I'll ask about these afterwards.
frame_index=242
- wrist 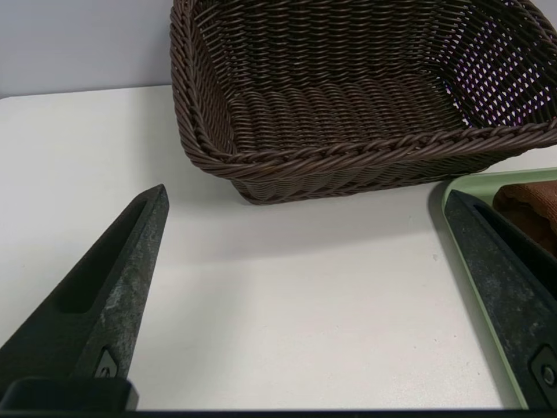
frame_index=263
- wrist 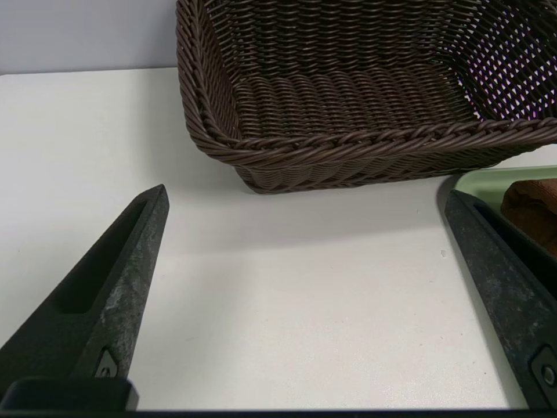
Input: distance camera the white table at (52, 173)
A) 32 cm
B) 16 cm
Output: A
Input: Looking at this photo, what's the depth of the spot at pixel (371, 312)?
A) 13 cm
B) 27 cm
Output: B
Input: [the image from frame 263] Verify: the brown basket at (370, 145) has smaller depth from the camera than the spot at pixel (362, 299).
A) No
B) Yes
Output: B
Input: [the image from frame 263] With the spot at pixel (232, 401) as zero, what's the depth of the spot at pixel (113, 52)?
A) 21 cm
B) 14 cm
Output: B
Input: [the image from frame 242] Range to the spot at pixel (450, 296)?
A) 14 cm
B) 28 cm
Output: B
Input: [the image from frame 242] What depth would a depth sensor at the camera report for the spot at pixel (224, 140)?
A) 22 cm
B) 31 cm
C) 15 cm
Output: B
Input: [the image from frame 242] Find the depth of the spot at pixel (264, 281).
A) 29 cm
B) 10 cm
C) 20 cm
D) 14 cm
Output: A
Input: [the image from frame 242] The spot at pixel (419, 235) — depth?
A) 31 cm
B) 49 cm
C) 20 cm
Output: A
